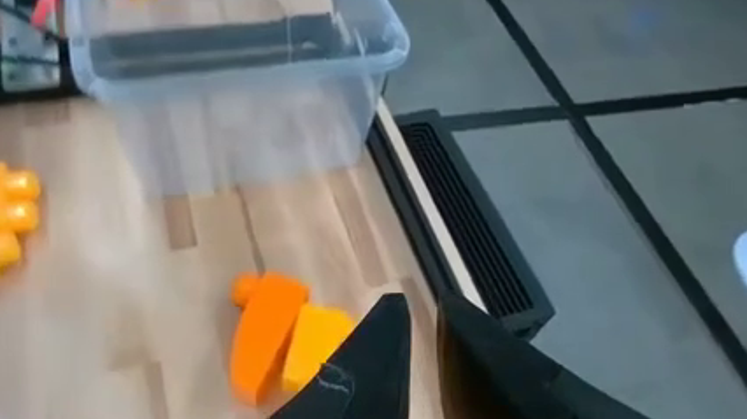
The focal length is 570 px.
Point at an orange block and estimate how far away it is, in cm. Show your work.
Location: (270, 297)
Edges: (232, 385), (277, 273)
Apparent size = √((277 - 232)² + (385 - 273)²) = 121 px
True size ≈ 9.3 cm
Distance from the camera = focal length × true size / apparent size = 570 × 9.3 / 121 = 43.8 cm
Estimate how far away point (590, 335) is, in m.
1.486
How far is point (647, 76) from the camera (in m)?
2.215
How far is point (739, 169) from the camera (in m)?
1.973
